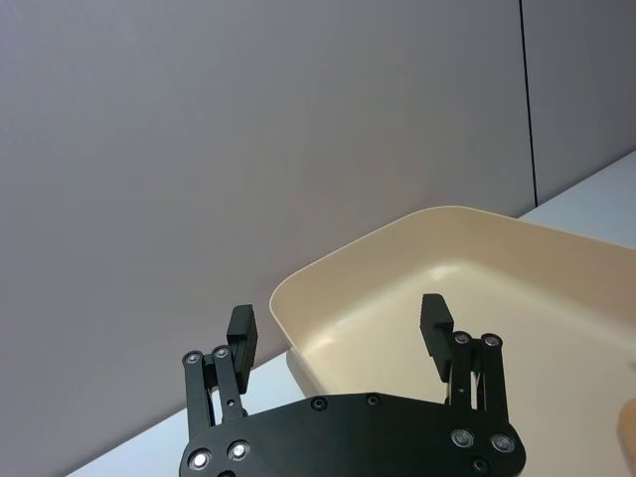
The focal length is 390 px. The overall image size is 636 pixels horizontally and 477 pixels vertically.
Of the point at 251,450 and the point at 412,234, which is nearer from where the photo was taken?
the point at 251,450

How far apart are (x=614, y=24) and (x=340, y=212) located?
0.50 metres

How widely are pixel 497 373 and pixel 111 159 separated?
11.49 inches

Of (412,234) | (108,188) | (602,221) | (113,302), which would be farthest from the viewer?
(602,221)

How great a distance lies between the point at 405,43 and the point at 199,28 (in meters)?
0.21

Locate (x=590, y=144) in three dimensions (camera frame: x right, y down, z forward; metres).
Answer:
(0.423, -0.148, 0.598)

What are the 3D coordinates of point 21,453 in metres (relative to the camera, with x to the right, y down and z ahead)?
(-0.247, 0.178, 0.324)

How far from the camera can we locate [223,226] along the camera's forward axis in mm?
354

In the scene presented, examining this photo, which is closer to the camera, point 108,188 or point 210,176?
point 108,188

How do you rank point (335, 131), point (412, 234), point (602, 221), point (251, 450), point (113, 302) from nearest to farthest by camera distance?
point (251, 450), point (113, 302), point (335, 131), point (412, 234), point (602, 221)

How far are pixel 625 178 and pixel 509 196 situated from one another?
0.649 feet

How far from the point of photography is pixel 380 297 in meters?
0.43

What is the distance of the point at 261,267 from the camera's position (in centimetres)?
38.5

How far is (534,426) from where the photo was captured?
10.62 inches

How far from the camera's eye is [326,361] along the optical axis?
0.36m

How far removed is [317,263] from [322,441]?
0.943ft

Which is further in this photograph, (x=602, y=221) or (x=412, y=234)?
(x=602, y=221)

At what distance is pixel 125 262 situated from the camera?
12.67 inches

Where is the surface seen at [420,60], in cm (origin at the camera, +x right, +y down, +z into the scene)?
(10.8, -18.8, 40.6)

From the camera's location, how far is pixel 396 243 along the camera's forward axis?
0.44 m

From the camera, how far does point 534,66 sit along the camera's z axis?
0.49 meters

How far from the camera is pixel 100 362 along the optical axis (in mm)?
335

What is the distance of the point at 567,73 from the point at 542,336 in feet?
1.29
